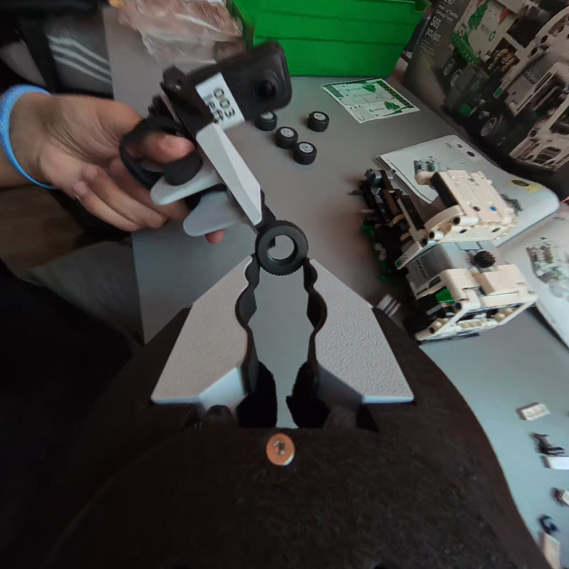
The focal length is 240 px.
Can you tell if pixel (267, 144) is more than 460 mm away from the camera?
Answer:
No.
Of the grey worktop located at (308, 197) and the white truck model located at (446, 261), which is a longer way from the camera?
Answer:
grey worktop
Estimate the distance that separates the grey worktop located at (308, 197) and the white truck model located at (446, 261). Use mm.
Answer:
166
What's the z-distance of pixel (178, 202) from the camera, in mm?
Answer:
186
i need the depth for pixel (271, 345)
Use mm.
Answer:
199
